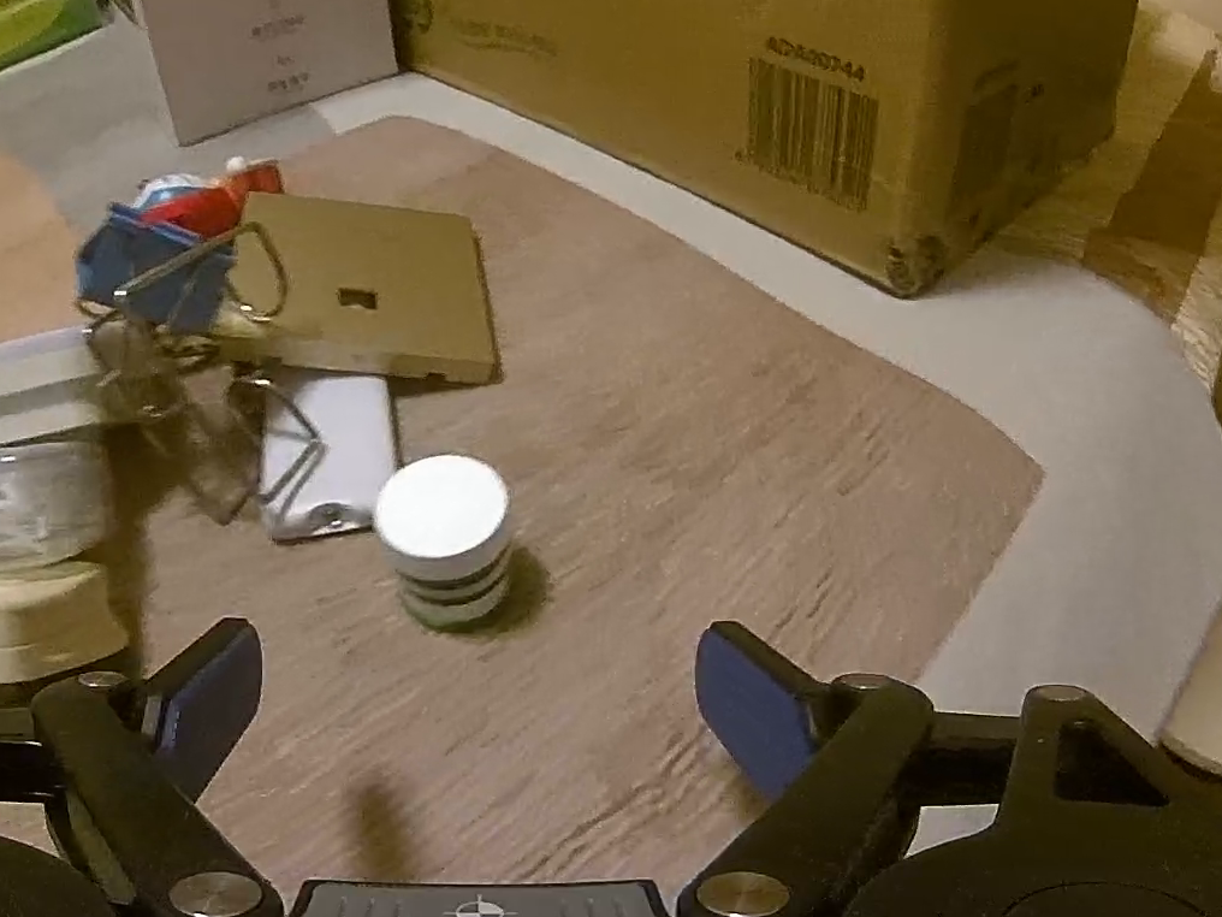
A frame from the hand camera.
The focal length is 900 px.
How wide is the small white-lidded jar at <443, 519> where the fingers would close on it? I need it in centimeters.
Answer:
3 centimeters.
The small white-lidded jar at <443, 519>, length end to end? I need it in centimeters.
Answer:
4 centimeters.
Could you estimate how far the small white-lidded jar at <443, 519> is from the camera? I need it in centimeters.
Answer:
21 centimeters.
From this vantage point, how far off is the beige rug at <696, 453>? I need it in centimeters.
Answer:
25 centimeters.
